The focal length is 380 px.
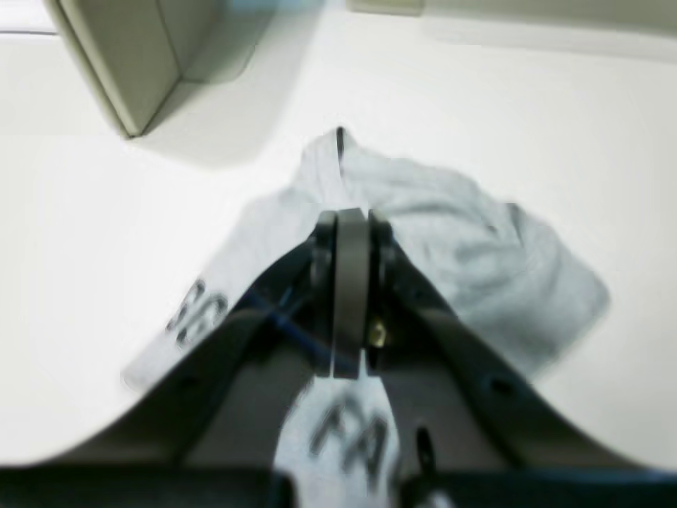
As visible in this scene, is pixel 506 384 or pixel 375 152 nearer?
pixel 506 384

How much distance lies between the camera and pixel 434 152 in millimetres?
364

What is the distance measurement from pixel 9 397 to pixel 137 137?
9.04 inches

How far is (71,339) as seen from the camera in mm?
254

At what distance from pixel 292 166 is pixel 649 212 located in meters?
0.316

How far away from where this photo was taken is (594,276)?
283 mm

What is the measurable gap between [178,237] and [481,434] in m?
0.287

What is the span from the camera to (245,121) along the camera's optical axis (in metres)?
0.378

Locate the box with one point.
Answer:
[120,63]

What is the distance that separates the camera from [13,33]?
440 millimetres

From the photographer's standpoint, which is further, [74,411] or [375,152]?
[375,152]

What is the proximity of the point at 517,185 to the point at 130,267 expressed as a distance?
328 millimetres

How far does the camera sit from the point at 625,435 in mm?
227

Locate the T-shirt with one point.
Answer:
(493, 248)

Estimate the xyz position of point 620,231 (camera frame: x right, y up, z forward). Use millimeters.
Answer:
(238, 19, 313)

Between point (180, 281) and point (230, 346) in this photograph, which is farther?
point (180, 281)

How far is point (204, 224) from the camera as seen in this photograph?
30.8cm

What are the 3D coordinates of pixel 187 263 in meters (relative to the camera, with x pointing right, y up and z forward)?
(-0.112, -0.007, 0.288)

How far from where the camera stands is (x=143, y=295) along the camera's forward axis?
0.273 metres
